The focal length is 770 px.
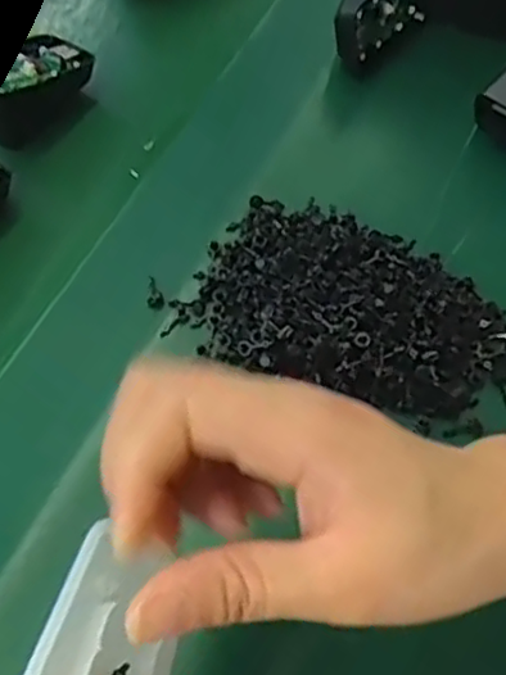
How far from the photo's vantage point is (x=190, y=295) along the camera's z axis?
36.1cm

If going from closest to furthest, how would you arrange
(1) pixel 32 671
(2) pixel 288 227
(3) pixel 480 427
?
(1) pixel 32 671, (3) pixel 480 427, (2) pixel 288 227

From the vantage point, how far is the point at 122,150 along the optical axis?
42.3 cm

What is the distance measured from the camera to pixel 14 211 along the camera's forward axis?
15.79 inches

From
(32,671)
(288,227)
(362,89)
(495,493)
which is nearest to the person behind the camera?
(32,671)

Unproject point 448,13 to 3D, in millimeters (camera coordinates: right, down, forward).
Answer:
(114, -189, 446)

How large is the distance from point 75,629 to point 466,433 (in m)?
0.192

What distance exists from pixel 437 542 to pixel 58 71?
1.081 ft

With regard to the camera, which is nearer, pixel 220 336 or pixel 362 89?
pixel 220 336

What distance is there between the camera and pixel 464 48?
44.6 cm

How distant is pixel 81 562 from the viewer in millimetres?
206

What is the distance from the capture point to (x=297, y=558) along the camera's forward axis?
0.647 feet

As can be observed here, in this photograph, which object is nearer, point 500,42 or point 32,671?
point 32,671

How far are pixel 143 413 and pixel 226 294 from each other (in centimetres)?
16.3

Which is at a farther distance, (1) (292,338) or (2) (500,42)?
(2) (500,42)

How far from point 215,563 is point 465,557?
2.56 inches

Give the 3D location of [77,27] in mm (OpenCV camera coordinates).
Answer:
(-104, -185, 468)

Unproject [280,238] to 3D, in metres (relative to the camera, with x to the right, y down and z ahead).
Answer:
(0.013, -0.048, 0.370)

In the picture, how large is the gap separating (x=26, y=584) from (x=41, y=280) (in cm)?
14.7

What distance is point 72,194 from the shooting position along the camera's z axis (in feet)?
1.337

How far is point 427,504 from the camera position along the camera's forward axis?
198 mm

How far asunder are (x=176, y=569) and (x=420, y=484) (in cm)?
6.6

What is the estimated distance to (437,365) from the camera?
33.6 centimetres
